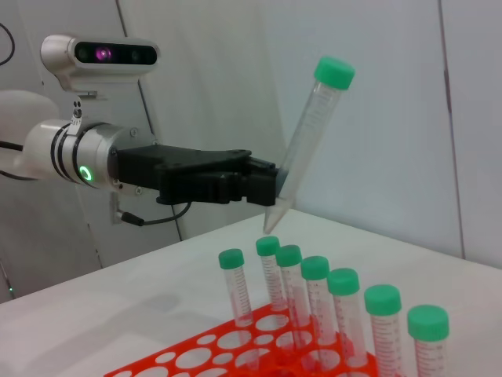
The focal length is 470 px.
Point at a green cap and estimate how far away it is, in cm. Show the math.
Location: (427, 320)
Edge pixels: (428, 305), (428, 341)
Span in the image = 341 - 305 = 36 px
Real span ≈ 2.1 cm
Distance = focal length · real span / span in the image = 470 · 2.1 / 36 = 27.4 cm
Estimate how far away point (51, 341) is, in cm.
59.3
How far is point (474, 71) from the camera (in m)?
0.52
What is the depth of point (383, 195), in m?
0.70
